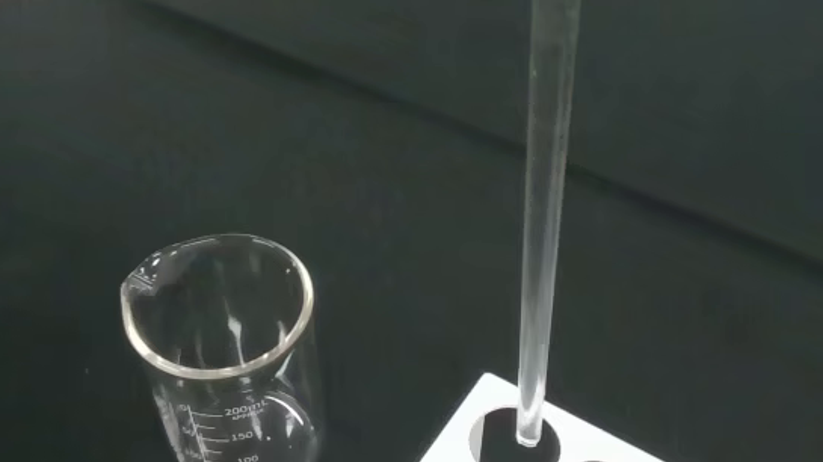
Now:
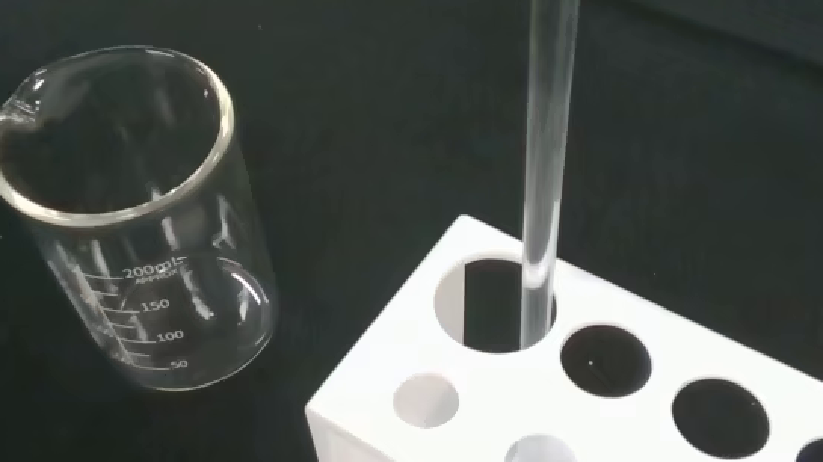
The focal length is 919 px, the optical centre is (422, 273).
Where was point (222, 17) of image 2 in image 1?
[269, 180]
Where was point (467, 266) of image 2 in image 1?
[487, 414]
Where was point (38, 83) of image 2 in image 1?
[155, 261]
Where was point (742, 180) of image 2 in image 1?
[700, 331]
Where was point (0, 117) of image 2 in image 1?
[129, 286]
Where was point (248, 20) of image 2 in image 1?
[291, 183]
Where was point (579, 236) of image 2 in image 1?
[569, 375]
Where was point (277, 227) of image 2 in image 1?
[320, 363]
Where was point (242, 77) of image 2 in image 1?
[287, 233]
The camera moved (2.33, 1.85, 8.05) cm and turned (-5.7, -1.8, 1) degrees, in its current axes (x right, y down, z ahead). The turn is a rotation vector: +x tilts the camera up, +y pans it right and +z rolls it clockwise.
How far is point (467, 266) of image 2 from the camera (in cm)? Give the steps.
In image 1: (487, 414)
Lens distortion: small
Corrected for the turn = (487, 414) rotated by (5.7, 1.8, -1) degrees = (517, 320)
Parallax in y = 320 − 266 = 54 px
Pixels from centre = 320 − 273 = 47 px
Depth = (focal length × move down − pixels from centre × move ahead) ÷ parallax = (919 × 1.85 − 47 × 8.05) ÷ 54 = (1700.15 − 378.35) ÷ 54 = 1321.8 ÷ 54 = 24.5 cm
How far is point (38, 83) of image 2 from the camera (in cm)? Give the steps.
In image 1: (155, 261)
Lens distortion: small
Corrected for the turn = (155, 261) rotated by (5.7, 1.8, -1) degrees = (184, 174)
Parallax in x = 184 − 38 = 146 px
Pixels from centre = 184 − 422 = -238 px
Depth = (focal length × move right − pixels from centre × move ahead) ÷ parallax = (919 × 2.33 − (-238) × 8.05) ÷ 146 = (2141.27 − (-1915.9)) ÷ 146 = 4057.17 ÷ 146 = 27.8 cm
